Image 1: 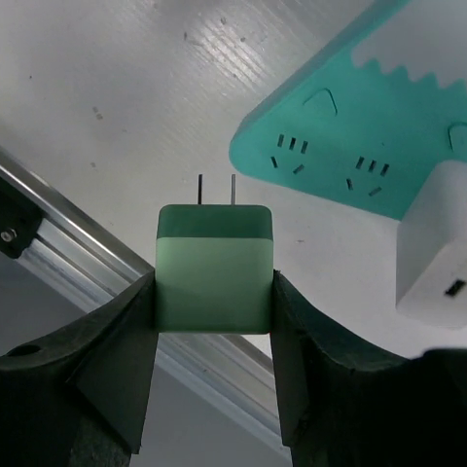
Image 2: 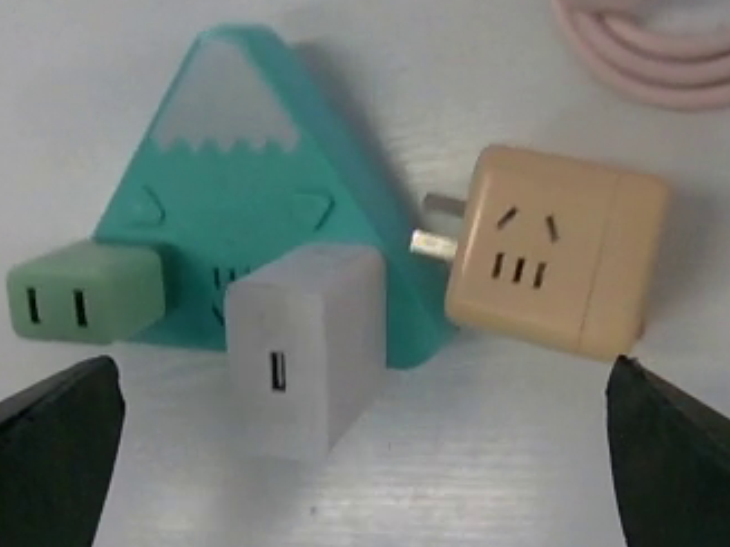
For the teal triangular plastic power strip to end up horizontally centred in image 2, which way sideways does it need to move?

right

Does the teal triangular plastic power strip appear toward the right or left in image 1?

right

